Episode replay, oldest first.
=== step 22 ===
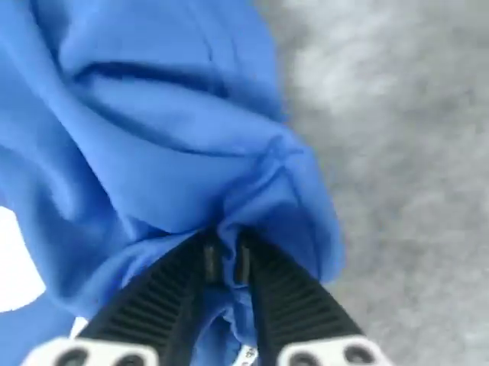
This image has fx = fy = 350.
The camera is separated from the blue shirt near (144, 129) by 121 millimetres.
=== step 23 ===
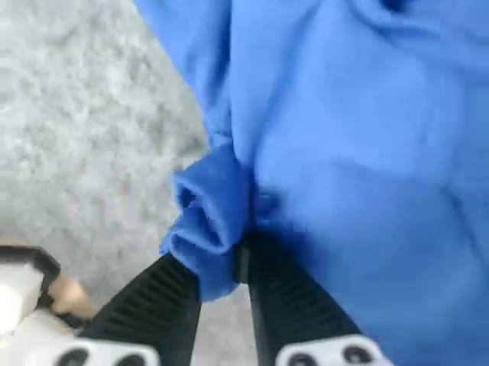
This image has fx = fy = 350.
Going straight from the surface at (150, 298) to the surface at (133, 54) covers 75 millimetres.
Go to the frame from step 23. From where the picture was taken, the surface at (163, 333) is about 83 millimetres away.
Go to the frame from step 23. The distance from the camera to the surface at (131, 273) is 165 millimetres.
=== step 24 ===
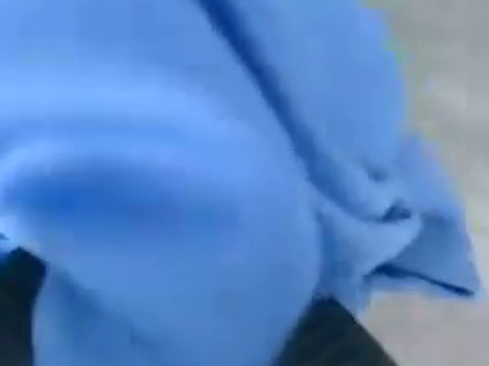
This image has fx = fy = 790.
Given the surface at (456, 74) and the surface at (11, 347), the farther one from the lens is the surface at (456, 74).
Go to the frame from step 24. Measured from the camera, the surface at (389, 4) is 128 millimetres away.
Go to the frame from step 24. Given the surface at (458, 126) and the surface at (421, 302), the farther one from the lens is the surface at (421, 302).
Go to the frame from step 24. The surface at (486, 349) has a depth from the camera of 178 millimetres.
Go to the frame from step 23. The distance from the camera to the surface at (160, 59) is 112 millimetres.
